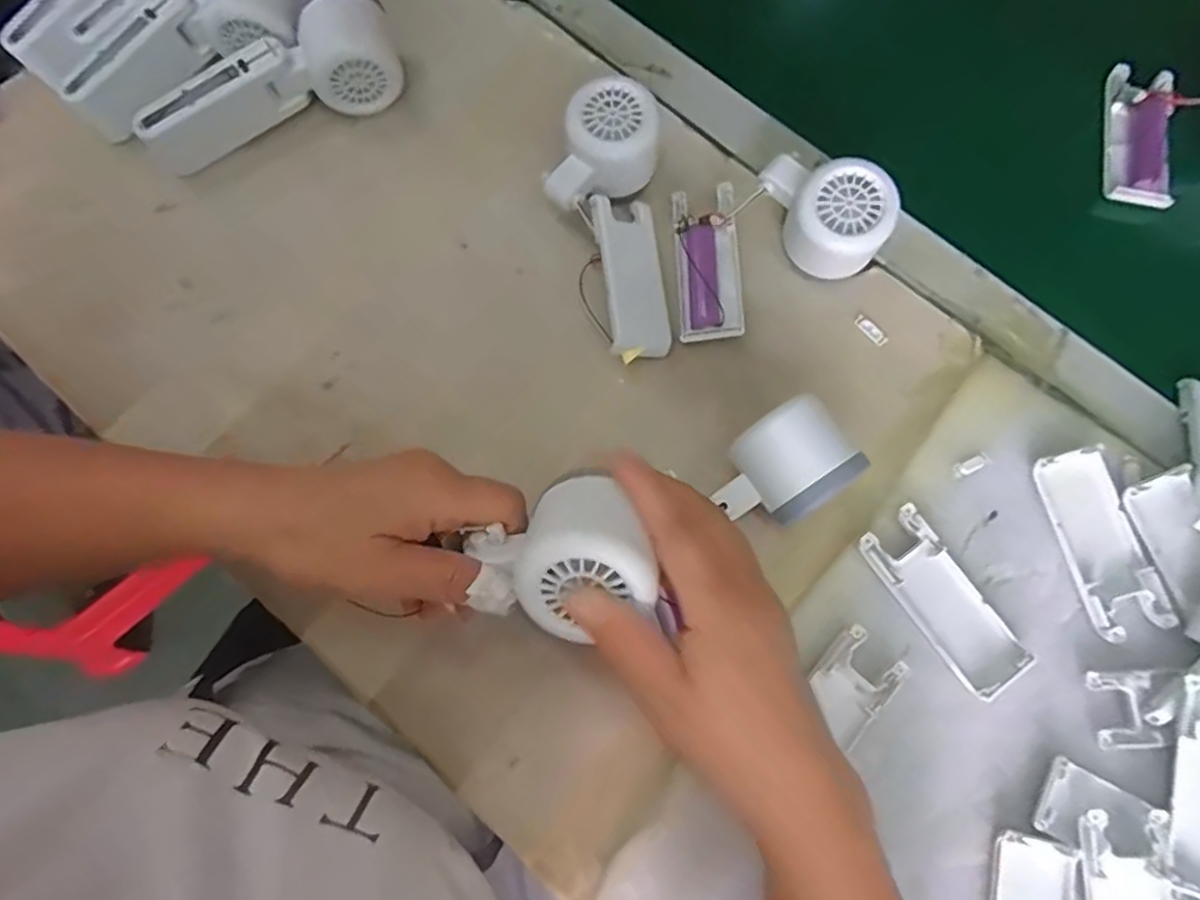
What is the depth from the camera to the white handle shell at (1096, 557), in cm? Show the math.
Edges: (1044, 457), (1125, 641)
Physical span parallel to the image plane ~ 11.3 cm
Span in the image = sqrt((1125 - 1044)**2 + (641 - 457)**2) = 201 px
Focal length ~ 670 px
Depth = focal length * physical span / span in the image = 670 * 11.3 / 201 = 37.7 cm
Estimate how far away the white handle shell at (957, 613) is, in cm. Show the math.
Edges: (867, 532), (996, 696)
Physical span parallel to the image plane ~ 11.6 cm
Span in the image = sqrt((996 - 867)**2 + (696 - 532)**2) = 209 px
Depth = focal length * physical span / span in the image = 670 * 11.6 / 209 = 37.2 cm
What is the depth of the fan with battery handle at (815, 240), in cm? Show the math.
Edges: (679, 283), (898, 191)
Physical span parallel to the image plane ~ 14.4 cm
Span in the image = sqrt((898 - 679)**2 + (283 - 191)**2) = 238 px
Depth = focal length * physical span / span in the image = 670 * 14.4 / 238 = 40.5 cm
